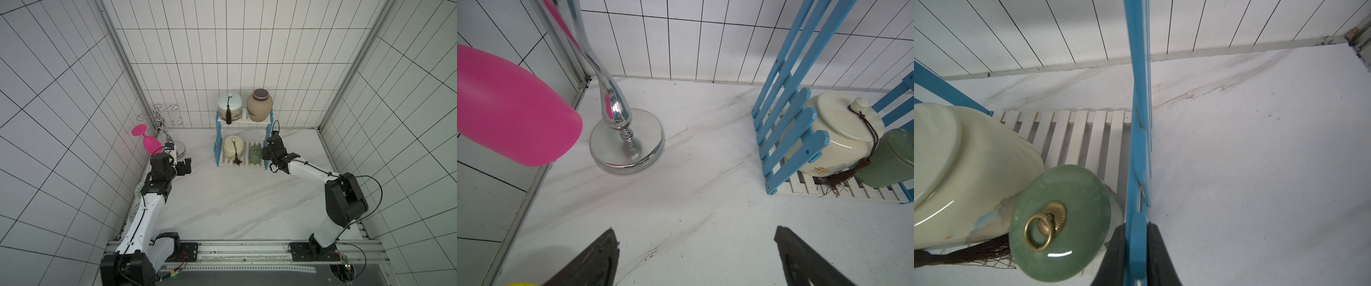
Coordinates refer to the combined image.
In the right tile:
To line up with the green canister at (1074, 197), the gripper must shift left.
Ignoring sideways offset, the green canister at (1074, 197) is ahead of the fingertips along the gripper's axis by 3cm.
